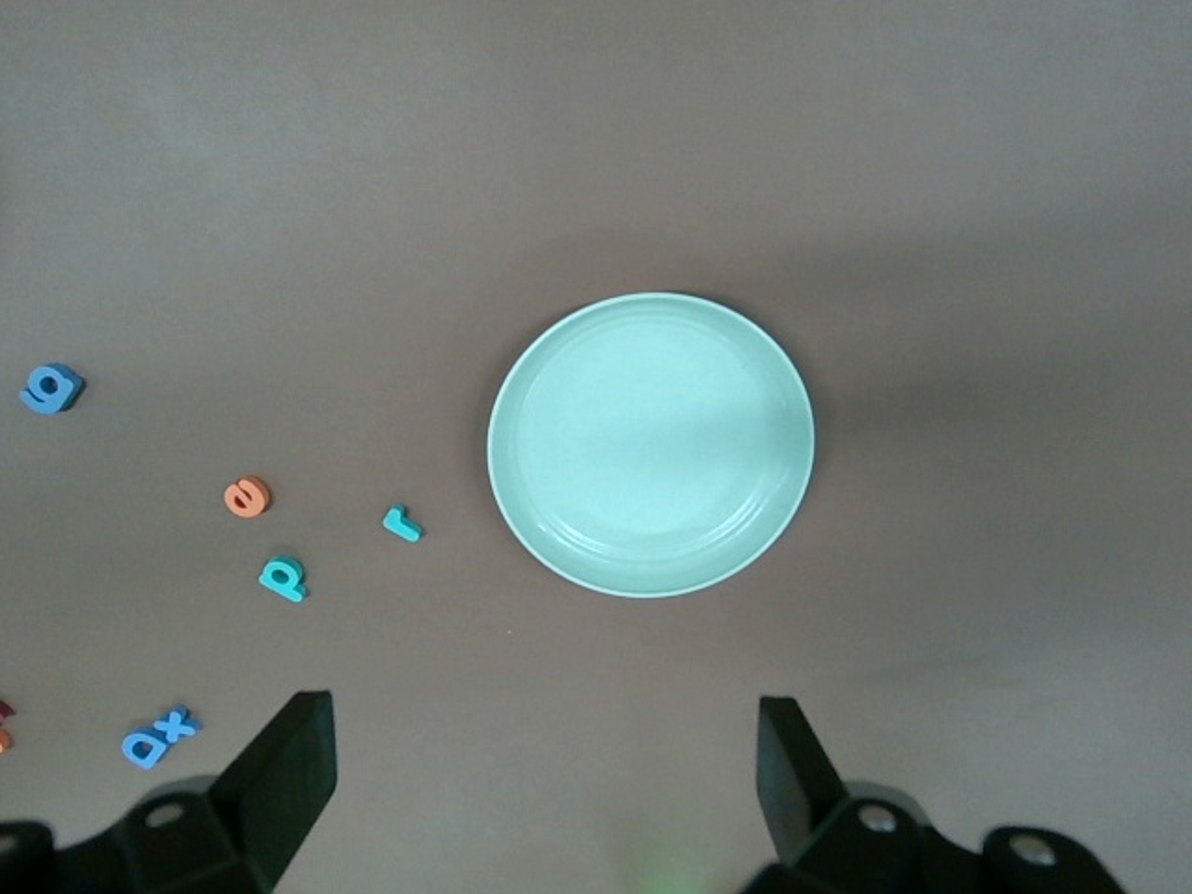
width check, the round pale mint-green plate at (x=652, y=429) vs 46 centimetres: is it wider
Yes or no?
no
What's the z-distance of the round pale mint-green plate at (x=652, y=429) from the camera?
about 45.6 centimetres
